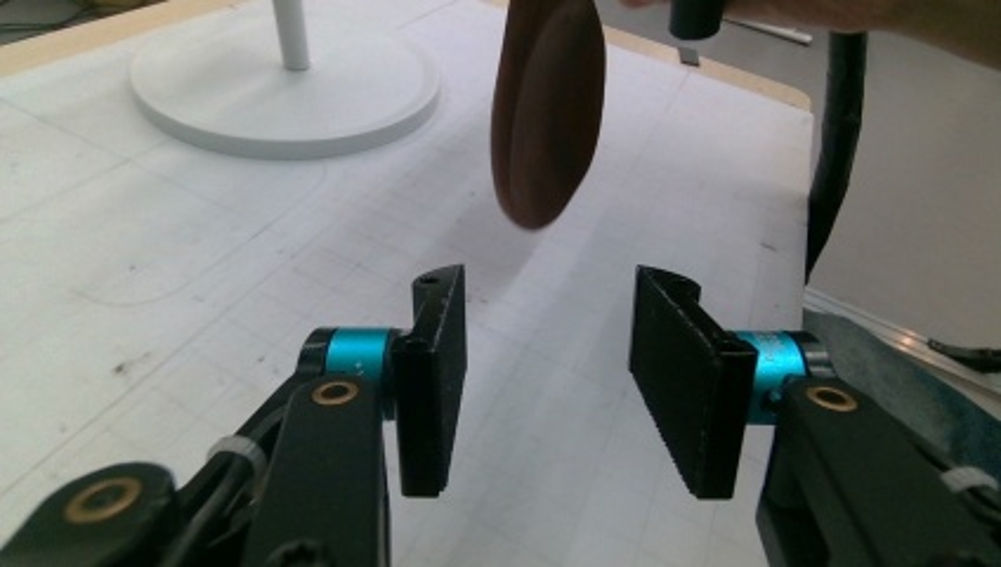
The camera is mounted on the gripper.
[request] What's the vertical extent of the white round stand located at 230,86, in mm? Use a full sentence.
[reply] The white round stand located at 230,86 rises 15 mm from the table.
